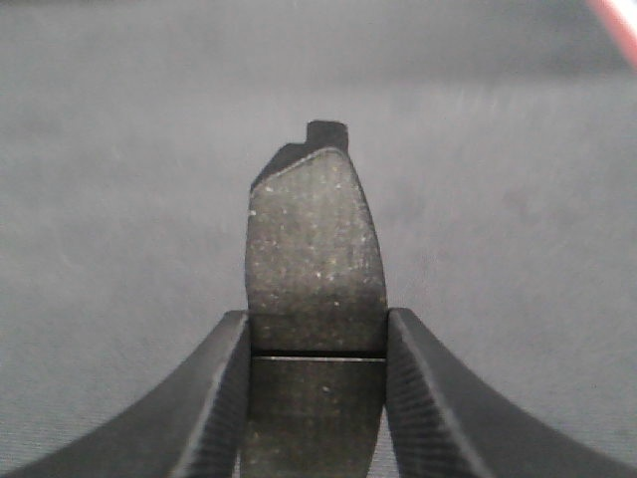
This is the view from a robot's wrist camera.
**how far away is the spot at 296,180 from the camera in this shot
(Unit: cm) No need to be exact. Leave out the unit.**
13

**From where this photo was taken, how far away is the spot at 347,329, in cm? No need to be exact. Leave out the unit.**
12

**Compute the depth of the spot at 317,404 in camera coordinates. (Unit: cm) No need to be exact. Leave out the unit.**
12

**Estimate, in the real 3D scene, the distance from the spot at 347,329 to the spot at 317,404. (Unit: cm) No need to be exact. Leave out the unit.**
2

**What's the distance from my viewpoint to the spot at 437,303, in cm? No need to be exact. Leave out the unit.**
40

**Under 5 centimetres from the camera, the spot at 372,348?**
no

